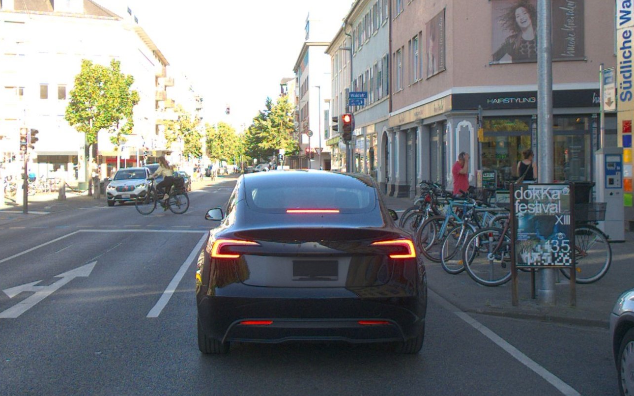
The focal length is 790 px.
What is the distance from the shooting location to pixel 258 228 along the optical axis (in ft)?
19.0

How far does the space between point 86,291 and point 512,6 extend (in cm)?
2084

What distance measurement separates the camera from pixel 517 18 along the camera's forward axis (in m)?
26.8

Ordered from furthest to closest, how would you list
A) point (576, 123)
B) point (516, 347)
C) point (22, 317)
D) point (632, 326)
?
point (576, 123), point (22, 317), point (516, 347), point (632, 326)

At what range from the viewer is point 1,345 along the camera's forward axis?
6833 millimetres

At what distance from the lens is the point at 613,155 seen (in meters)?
14.9

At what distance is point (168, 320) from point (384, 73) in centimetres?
3544

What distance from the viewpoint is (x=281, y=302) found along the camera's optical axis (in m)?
5.71

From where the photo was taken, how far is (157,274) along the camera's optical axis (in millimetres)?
11397

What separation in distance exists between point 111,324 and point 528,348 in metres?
3.90

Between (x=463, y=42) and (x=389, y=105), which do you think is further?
(x=389, y=105)

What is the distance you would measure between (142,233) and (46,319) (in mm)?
10032

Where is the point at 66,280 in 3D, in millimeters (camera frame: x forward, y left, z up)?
(10578, 3367, -1054)

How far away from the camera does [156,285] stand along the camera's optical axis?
10101 mm

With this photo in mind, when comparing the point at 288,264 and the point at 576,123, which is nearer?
the point at 288,264

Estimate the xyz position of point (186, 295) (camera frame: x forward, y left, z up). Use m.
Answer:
(9.40, 1.56, -1.10)

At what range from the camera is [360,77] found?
51.1 m

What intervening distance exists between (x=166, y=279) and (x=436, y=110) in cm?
2071

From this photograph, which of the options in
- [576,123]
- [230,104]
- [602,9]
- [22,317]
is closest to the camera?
[22,317]

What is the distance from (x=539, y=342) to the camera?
7044 mm

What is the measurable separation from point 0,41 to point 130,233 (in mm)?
67708

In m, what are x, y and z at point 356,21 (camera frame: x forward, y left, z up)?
(52.90, -2.62, 11.30)

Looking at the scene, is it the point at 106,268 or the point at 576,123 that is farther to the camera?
the point at 576,123
